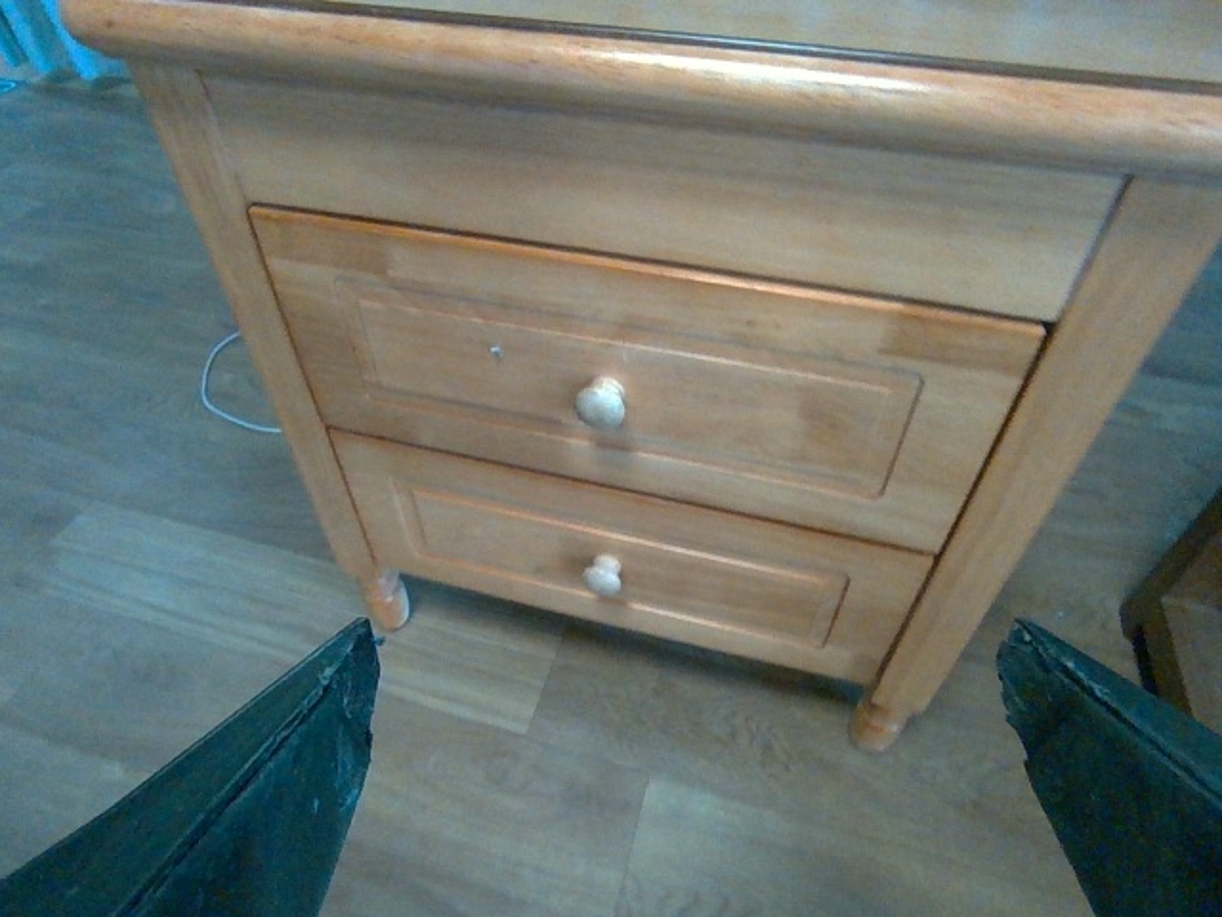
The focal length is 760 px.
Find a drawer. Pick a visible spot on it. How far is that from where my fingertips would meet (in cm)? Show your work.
Where the fingertips would meet: pixel (672, 638), depth ~ 10.0 cm
Drawer: pixel (718, 581), depth ~ 48.0 cm
Forward = object depth - fingertip depth = 48.0 - 10.0 = 38.0 cm
Right of the fingertips ~ 5.9 cm
Down from the fingertips ~ 5.0 cm
Total distance = sqrt(forward**2 + right**2 + down**2) = sqrt(38.0**2 + 5.9**2 + 5.0**2) = 38.8 cm
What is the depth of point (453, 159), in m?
0.322
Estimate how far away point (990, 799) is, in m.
0.571
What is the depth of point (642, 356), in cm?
36.8
